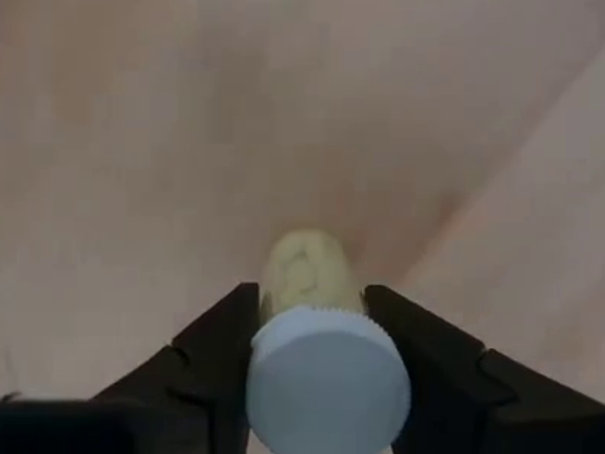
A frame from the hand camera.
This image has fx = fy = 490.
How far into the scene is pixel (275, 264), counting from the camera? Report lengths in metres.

0.136 m

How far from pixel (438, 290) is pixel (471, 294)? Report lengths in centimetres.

1.1 cm

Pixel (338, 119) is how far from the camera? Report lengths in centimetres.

13.3 cm

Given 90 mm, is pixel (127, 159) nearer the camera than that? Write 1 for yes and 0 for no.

0

